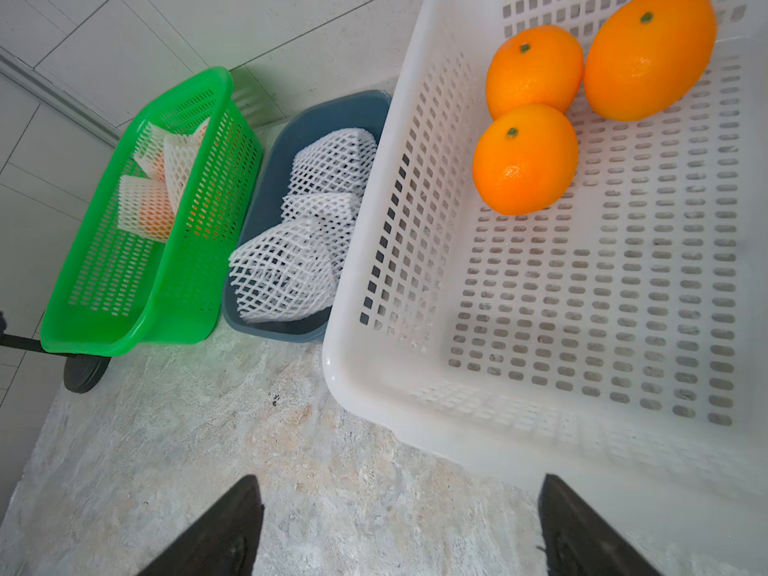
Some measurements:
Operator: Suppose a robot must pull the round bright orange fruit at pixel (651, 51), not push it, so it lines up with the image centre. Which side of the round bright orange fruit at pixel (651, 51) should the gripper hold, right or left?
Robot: left
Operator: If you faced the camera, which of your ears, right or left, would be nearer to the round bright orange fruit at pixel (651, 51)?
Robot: left
